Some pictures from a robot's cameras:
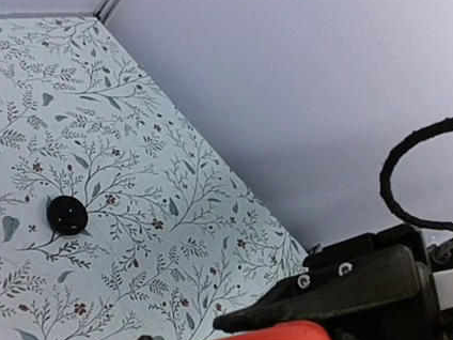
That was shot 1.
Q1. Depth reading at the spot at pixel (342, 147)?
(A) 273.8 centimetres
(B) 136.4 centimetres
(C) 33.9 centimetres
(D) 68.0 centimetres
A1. D

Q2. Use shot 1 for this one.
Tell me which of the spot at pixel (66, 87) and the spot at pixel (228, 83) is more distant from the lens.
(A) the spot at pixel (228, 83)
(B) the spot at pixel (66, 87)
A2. A

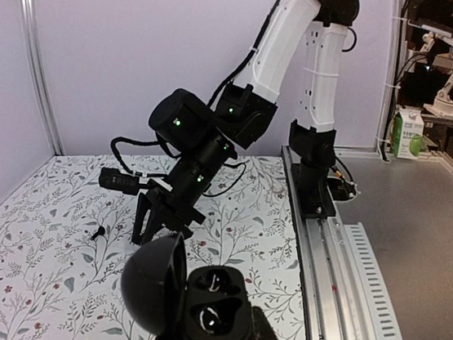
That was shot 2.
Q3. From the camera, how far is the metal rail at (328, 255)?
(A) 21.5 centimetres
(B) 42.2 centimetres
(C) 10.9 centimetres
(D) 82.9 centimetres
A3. B

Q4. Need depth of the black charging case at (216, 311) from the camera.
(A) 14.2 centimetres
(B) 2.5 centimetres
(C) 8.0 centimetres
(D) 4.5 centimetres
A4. C

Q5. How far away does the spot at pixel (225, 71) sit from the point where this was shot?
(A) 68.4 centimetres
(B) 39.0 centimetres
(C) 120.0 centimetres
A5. A

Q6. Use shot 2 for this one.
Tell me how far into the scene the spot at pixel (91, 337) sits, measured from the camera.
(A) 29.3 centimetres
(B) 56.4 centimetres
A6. A

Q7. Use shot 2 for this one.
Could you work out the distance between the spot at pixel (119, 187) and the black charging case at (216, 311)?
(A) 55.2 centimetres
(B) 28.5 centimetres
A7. B

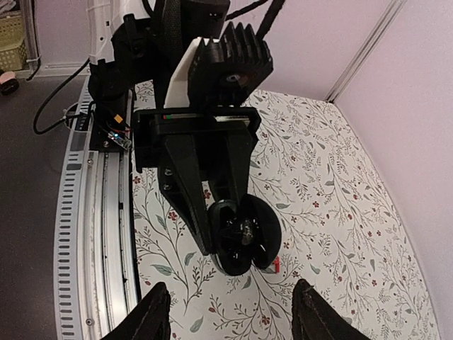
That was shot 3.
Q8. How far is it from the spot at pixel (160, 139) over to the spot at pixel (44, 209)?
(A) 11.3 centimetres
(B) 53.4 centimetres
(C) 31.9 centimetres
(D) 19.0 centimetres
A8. C

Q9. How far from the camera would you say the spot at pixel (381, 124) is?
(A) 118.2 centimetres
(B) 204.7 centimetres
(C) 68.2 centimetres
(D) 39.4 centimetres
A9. C

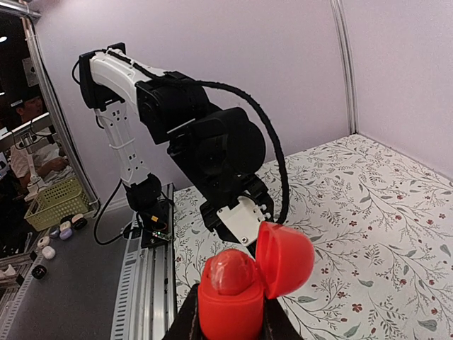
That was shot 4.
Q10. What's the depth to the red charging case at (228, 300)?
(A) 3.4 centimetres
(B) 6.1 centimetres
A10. B

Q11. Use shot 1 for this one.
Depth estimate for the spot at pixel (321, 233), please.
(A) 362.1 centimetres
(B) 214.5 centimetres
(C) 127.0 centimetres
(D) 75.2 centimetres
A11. D

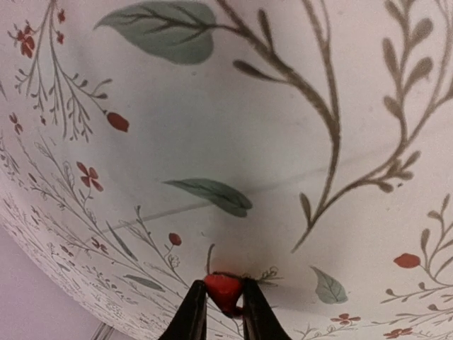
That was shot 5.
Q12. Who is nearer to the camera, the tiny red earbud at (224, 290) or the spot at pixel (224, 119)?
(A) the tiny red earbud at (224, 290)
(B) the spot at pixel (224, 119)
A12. B

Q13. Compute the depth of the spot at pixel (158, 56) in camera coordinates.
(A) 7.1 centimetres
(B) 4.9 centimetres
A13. B

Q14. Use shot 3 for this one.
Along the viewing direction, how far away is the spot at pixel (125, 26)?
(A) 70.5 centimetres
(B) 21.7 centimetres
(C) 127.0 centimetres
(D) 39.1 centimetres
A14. B

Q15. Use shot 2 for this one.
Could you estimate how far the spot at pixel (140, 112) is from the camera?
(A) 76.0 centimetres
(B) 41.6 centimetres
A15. A

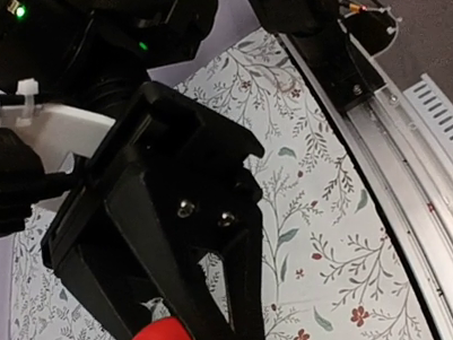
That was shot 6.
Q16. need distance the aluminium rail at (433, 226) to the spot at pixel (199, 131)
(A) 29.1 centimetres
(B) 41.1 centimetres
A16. A

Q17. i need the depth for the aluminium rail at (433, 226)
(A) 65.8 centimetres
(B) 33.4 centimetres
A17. B

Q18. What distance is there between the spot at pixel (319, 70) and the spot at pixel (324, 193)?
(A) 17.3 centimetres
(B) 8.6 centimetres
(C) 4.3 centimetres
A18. A

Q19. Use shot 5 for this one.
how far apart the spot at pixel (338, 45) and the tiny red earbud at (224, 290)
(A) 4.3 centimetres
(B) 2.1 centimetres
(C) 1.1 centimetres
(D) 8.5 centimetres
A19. D

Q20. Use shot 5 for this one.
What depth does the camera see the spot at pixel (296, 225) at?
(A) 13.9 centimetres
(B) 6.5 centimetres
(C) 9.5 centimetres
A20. B

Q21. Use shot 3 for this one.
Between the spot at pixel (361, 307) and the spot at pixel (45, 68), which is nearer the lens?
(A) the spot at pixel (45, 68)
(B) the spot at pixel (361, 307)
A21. B

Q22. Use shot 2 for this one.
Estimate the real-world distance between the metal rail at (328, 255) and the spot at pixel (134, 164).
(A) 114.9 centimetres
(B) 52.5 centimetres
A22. B

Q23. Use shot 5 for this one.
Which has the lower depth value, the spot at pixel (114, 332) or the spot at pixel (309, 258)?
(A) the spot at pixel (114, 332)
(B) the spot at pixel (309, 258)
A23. B

